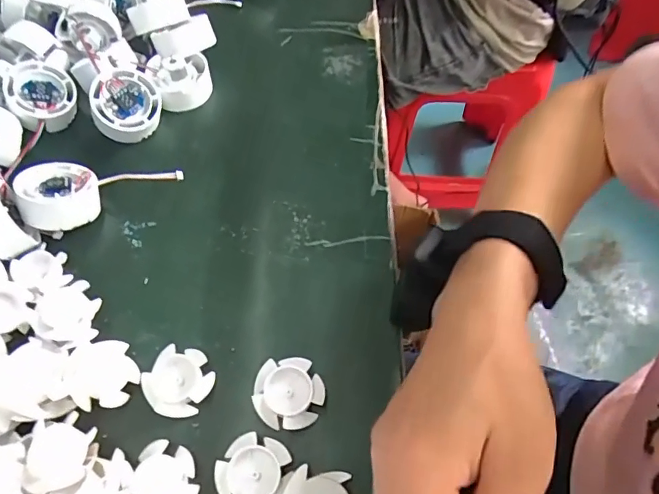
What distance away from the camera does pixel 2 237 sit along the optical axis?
0.979 ft

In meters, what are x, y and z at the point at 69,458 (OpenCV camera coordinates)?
(-0.138, 0.112, 0.239)

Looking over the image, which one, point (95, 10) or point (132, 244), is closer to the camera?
point (132, 244)

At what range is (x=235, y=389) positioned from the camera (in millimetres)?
281

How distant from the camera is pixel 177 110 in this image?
39.5 centimetres

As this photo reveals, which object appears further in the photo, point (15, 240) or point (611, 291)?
point (611, 291)

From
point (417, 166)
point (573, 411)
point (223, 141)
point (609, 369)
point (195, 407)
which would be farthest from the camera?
point (417, 166)

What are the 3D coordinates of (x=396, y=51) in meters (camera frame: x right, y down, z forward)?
(0.104, -0.311, 0.757)

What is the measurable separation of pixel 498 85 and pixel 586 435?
66.0 cm

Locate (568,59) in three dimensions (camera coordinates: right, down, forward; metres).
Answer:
(0.425, -0.335, 0.878)

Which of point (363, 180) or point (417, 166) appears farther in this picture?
point (417, 166)

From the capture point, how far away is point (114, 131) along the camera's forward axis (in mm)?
363

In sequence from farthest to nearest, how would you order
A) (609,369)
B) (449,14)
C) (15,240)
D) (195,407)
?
(609,369) → (449,14) → (15,240) → (195,407)

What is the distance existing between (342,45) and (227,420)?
1.105 ft

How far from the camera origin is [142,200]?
0.36 meters

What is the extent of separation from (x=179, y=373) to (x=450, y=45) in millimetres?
683

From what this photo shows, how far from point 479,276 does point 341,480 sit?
12.9 cm

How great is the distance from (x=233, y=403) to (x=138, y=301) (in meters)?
0.10

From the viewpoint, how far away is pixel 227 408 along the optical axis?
27.5cm

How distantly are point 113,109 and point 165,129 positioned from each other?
0.154 ft

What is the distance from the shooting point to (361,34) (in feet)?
1.47

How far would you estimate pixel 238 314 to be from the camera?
30.7cm

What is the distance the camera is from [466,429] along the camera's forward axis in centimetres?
18.4
